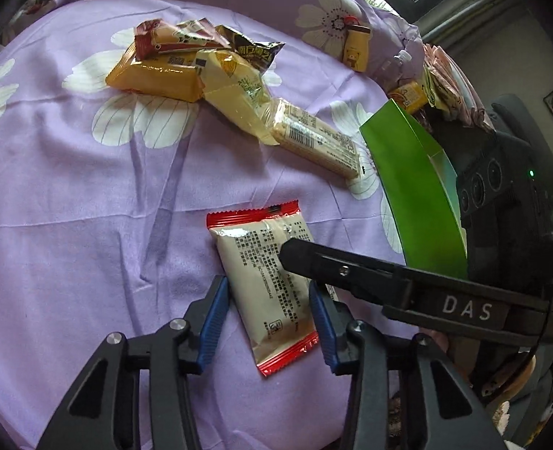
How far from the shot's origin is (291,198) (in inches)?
6.50

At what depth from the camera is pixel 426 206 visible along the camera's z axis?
0.645ft

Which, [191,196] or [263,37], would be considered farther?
[263,37]

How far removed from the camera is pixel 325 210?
0.180 meters

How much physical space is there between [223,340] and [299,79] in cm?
31.5

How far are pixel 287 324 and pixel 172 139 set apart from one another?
13.9cm

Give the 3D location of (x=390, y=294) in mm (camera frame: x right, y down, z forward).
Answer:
(41, 25, 69)

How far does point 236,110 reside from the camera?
14.5 centimetres

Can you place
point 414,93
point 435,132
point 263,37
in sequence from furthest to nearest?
point 435,132 > point 414,93 > point 263,37

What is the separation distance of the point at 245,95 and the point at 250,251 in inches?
4.44

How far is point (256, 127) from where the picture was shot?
0.151 m

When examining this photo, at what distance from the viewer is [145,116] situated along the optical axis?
0.420 feet

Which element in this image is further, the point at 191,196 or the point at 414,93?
the point at 414,93

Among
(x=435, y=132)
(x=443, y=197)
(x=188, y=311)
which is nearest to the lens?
(x=188, y=311)

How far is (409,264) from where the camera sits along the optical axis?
0.691 feet

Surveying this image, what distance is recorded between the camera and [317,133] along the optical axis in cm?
19.3

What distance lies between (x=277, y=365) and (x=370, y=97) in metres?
0.501

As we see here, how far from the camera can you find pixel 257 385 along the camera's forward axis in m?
0.098

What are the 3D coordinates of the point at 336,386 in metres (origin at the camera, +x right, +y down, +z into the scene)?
(0.042, 0.111, 0.121)

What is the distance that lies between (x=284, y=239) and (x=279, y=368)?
0.253 ft

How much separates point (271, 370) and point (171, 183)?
4.83 inches

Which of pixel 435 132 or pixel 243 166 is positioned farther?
pixel 435 132

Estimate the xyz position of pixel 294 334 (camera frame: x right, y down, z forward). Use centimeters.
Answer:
(1.1, 6.3, 11.7)
